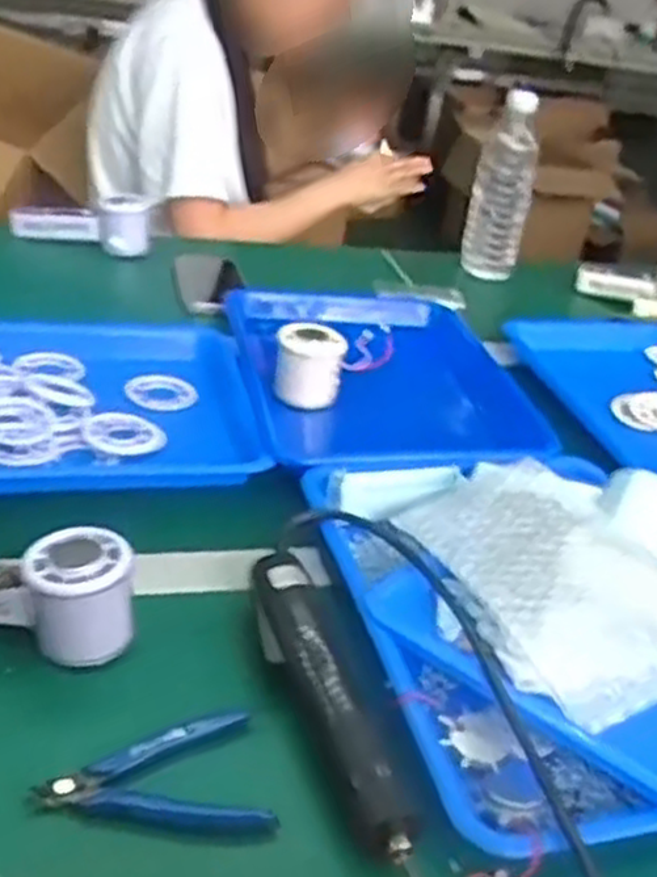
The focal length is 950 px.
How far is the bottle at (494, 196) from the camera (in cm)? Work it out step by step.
Edge pixels: (524, 89), (484, 280)
Actual size across the line of sight ≈ 25.3 cm
Size in pixels = sqrt((524 - 484)^2 + (280 - 89)^2) = 195 px
Distance from the camera = focal length * actual size / size in pixels = 950 * 25.3 / 195 = 123.3 cm
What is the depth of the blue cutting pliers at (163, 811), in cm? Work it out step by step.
Edge pixels: (30, 789), (243, 730)
Actual size across the line of sight ≈ 11.2 cm
Size in pixels = sqrt((243 - 30)^2 + (789 - 730)^2) = 221 px
Distance from the camera = focal length * actual size / size in pixels = 950 * 11.2 / 221 = 48.1 cm
